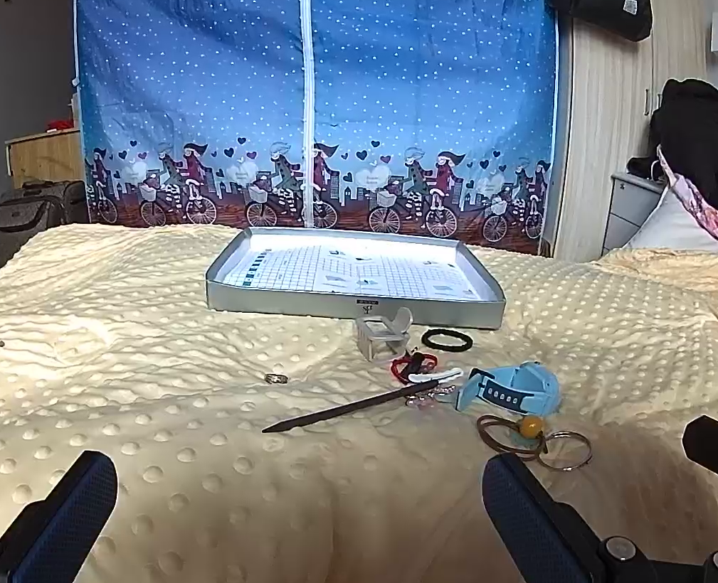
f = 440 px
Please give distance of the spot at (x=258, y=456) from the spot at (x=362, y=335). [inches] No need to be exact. 9 inches
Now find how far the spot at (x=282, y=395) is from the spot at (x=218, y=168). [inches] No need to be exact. 43 inches
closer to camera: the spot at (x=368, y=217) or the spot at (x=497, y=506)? The spot at (x=497, y=506)
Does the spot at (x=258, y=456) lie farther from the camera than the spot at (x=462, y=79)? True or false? False
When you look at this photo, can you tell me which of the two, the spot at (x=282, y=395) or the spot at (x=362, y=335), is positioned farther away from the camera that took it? The spot at (x=362, y=335)
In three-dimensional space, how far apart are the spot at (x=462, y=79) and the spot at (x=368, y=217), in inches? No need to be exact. 20 inches
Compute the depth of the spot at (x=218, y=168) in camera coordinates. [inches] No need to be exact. 48 inches
